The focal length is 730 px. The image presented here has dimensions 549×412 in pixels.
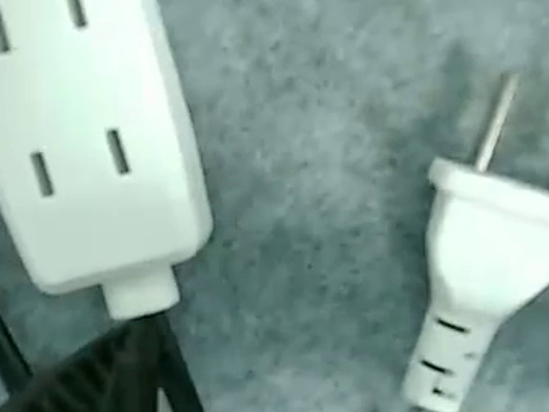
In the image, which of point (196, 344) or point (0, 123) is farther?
point (196, 344)

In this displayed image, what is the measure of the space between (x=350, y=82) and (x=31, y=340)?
0.072 meters

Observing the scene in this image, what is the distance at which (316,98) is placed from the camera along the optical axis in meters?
0.121

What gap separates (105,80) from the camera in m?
0.103

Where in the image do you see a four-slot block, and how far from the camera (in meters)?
(74, 116), 0.104 meters

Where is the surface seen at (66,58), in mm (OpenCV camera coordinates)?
(-30, -21, 103)

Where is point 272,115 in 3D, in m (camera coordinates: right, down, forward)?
(0.000, -0.015, 0.121)

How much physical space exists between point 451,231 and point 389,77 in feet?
0.087

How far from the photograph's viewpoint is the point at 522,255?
0.112 metres

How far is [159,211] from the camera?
4.23 inches

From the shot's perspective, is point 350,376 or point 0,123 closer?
point 0,123

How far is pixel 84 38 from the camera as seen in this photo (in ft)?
0.337

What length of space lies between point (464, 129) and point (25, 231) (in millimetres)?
70

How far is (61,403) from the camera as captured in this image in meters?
0.098

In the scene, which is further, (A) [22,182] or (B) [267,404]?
(B) [267,404]

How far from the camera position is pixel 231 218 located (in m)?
0.124

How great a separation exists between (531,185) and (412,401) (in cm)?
3.9

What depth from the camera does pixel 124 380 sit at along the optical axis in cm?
10.6

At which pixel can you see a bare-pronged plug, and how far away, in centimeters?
(497, 244), 11.2 centimeters
